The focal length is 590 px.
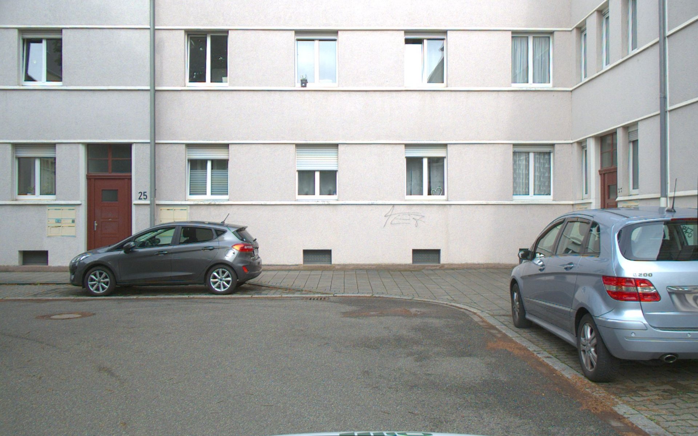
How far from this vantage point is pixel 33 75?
1733 centimetres

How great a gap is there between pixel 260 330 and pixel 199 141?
30.8 feet

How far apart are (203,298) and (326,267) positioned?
4.90 m

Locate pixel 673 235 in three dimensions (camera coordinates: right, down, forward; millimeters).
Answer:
(3749, 240, 6896)

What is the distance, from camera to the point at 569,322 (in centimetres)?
632

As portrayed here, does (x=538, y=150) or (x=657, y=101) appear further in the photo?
(x=538, y=150)

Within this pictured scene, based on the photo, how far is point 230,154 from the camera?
53.1 feet

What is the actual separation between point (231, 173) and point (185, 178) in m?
1.25

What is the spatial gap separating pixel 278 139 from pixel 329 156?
4.86 ft

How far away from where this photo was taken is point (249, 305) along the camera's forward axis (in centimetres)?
1053

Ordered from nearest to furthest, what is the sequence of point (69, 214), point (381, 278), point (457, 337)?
point (457, 337) → point (381, 278) → point (69, 214)

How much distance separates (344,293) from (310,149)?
548 centimetres

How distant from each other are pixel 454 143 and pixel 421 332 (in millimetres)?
9254

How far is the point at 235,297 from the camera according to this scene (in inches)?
465

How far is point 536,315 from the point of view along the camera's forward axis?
774 centimetres

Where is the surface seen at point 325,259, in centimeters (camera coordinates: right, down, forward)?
(-80, 120, 1640)

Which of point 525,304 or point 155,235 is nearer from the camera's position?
point 525,304

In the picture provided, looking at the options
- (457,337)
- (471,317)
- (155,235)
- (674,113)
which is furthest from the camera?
(155,235)

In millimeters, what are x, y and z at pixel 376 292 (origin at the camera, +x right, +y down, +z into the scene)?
(450, 1530, 12021)

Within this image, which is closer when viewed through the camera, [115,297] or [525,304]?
[525,304]

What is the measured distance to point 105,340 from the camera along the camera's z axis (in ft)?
24.2

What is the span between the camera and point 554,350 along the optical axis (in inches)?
265

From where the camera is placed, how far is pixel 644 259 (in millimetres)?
5199
